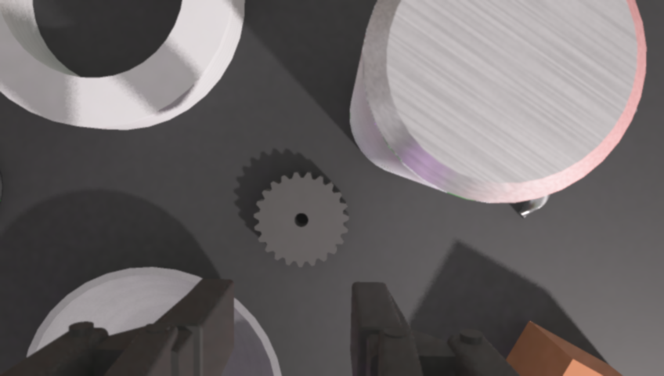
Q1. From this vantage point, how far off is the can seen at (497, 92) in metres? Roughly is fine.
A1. Depth: 0.09m.

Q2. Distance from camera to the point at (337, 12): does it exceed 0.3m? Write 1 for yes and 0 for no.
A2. 0

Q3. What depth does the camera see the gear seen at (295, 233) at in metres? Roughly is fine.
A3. About 0.22m.

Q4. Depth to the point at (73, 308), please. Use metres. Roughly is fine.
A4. About 0.20m from the camera.

